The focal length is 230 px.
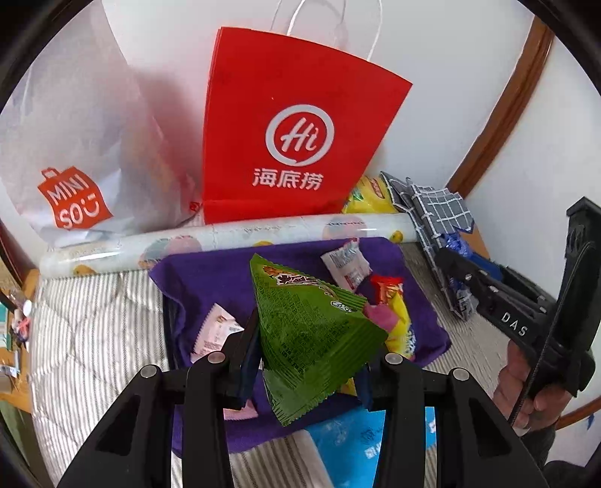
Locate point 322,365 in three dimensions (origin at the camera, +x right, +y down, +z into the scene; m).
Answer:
(0.006, 0.035, 0.069)

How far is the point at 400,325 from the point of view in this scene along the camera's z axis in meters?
0.22

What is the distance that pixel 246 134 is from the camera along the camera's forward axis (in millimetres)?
230

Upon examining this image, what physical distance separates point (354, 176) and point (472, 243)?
1.270ft

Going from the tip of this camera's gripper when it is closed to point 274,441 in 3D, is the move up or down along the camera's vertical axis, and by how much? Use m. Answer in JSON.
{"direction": "down", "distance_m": 0.154}

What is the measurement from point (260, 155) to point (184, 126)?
0.15m

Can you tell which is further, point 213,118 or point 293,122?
point 293,122

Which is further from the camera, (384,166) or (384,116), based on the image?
(384,166)

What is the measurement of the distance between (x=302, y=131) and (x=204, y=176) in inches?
5.24

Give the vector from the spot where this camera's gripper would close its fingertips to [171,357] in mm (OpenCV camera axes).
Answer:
(-125, 61, 45)

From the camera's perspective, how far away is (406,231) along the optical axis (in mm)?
412

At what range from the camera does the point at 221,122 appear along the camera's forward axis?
0.21 metres

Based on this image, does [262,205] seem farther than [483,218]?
No

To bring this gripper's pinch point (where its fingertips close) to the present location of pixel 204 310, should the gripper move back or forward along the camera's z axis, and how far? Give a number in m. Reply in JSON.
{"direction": "forward", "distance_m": 0.112}

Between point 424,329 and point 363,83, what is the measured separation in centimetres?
33.3

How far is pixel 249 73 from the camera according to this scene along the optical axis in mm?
169

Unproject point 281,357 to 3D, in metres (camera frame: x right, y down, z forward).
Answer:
(-0.009, 0.039, 0.083)

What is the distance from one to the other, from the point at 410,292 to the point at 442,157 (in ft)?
1.44

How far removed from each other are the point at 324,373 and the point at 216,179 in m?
0.27

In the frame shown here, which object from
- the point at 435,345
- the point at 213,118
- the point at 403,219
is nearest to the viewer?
the point at 213,118

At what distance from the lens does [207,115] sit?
0.19m

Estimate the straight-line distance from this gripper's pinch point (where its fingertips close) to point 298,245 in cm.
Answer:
18.3

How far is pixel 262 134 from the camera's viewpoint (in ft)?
0.77

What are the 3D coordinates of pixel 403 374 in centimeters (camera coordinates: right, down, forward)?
(3.3, 4.0, 6.5)

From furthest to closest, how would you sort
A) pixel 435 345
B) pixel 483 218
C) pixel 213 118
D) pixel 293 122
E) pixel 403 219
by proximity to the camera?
pixel 483 218 → pixel 403 219 → pixel 435 345 → pixel 293 122 → pixel 213 118

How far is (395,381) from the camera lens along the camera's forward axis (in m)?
0.07

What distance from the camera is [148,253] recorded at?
22.5cm
